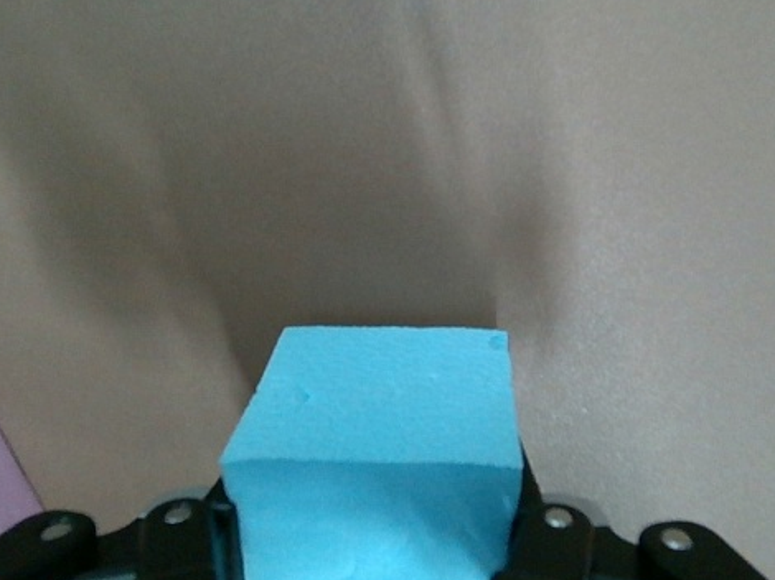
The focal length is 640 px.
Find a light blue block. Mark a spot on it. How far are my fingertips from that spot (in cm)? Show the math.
Where the fingertips would meet: at (387, 481), depth ≈ 16.4 cm
Light blue block: at (373, 458), depth ≈ 11.6 cm
Forward = object depth - fingertip depth = 11.6 - 16.4 = -4.8 cm
Right of the fingertips ≈ 0.1 cm
Down from the fingertips ≈ -2.2 cm
Straight-line distance = √(forward² + right² + down²) = √((-4.8)² + 0.1² + (-2.2)²) = 5.3 cm
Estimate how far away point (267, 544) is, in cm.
12.1
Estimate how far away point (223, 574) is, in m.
0.120
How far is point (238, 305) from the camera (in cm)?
17.6
